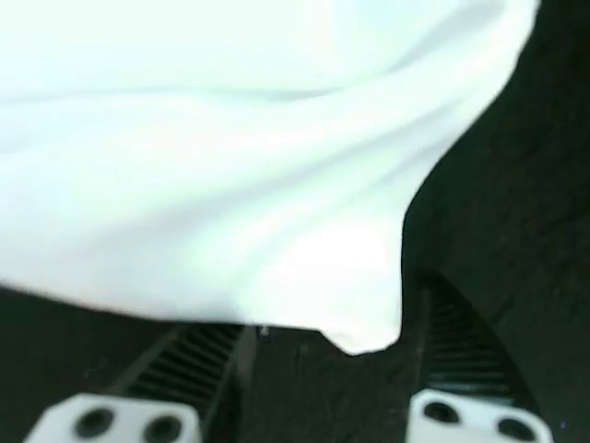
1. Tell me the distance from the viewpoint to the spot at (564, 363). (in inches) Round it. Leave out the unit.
5
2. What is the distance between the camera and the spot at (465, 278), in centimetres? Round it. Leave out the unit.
12
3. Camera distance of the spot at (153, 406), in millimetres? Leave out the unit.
76
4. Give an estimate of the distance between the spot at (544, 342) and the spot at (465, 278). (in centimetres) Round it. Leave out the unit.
4
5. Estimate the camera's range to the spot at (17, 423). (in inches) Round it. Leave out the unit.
6
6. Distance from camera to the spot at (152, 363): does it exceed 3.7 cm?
yep
